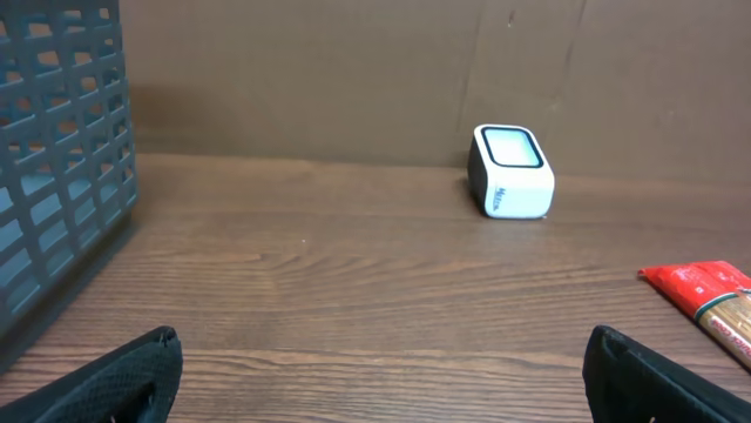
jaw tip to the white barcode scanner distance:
42.2 cm
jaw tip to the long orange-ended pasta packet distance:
40.5 cm
